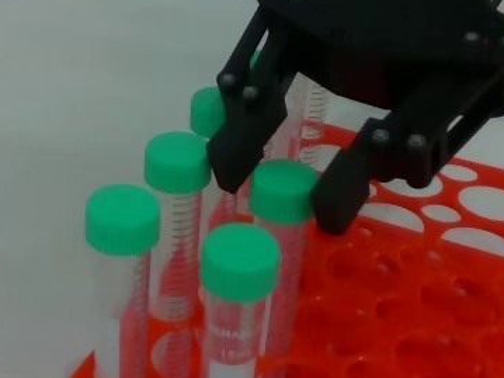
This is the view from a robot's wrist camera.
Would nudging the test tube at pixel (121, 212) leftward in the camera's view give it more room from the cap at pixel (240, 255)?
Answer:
yes
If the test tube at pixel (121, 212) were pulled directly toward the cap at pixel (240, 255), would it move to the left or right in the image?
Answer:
right
